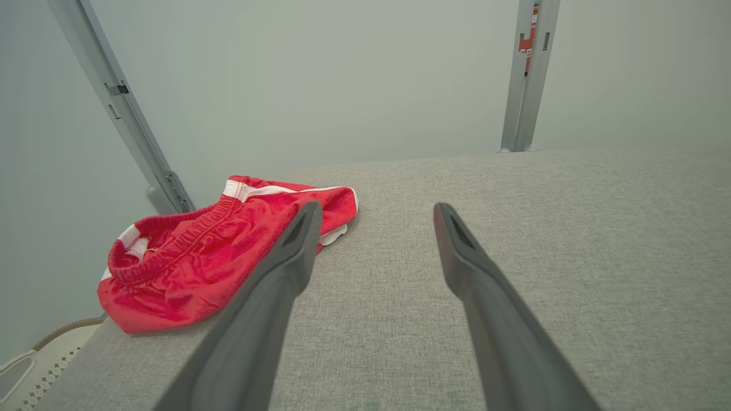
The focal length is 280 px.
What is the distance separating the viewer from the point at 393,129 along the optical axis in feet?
2.315

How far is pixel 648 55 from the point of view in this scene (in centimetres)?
56.0

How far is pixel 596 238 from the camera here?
24.1 cm

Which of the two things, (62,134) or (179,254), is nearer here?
(179,254)

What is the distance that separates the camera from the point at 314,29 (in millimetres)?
599

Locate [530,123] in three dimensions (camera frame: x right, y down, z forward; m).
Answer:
(0.400, -0.182, 0.668)

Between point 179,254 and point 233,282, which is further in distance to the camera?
point 179,254

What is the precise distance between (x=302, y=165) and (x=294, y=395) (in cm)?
65.8

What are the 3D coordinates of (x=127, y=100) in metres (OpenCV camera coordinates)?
(-0.624, -0.255, 0.702)

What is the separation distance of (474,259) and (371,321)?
0.485 feet

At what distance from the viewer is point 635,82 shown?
23.27 inches

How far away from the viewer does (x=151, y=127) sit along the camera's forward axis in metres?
0.758

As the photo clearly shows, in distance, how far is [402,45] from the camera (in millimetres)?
602

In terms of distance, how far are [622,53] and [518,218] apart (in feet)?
1.938

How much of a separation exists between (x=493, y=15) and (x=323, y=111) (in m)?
0.421

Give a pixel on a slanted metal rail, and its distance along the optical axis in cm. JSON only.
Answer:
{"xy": [120, 108], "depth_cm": 67.6}

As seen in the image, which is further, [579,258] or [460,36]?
[460,36]

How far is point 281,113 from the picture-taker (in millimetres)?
708
